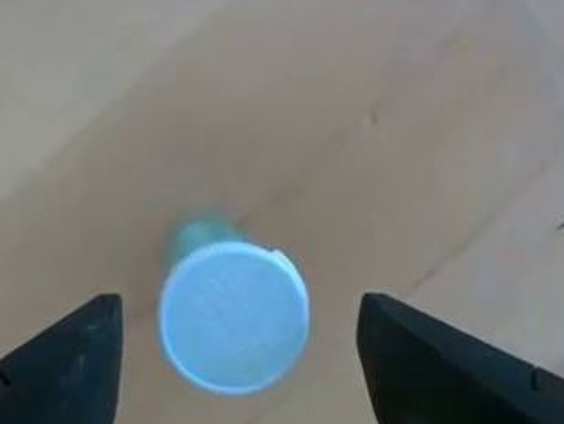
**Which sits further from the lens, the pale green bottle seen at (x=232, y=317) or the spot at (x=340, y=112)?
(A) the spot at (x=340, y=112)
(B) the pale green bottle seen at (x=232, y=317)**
(A)

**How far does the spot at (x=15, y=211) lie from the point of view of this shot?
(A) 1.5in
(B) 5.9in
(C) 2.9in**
(B)

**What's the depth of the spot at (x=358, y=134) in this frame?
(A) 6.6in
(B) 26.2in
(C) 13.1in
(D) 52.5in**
(A)

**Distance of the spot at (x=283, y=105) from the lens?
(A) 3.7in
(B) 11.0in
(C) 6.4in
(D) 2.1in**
(C)

